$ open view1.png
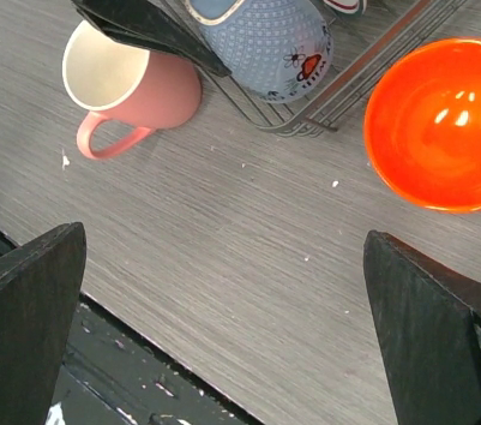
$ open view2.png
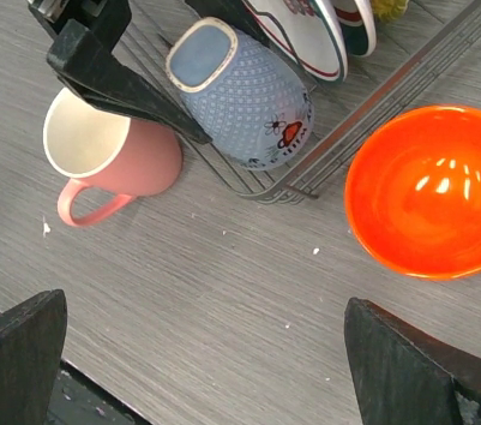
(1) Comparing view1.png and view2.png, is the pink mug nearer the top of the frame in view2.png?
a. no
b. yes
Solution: a
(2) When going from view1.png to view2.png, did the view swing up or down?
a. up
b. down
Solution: a
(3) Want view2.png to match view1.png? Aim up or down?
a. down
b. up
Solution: a
